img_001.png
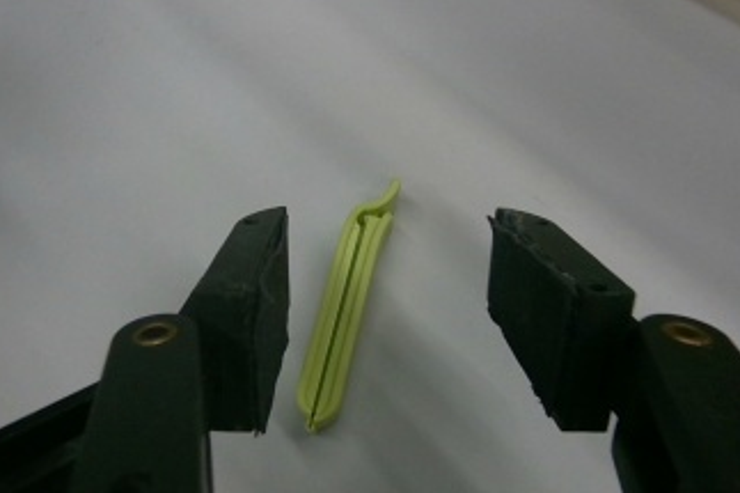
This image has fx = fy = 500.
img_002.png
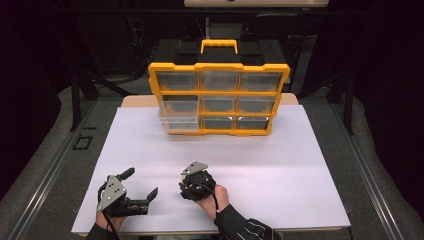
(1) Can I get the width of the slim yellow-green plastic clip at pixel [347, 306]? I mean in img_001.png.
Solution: 1.0 centimetres.
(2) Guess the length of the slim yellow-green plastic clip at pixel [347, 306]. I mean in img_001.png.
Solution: 6.2 centimetres.
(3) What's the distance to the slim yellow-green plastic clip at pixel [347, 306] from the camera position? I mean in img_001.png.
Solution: 12.1 centimetres.
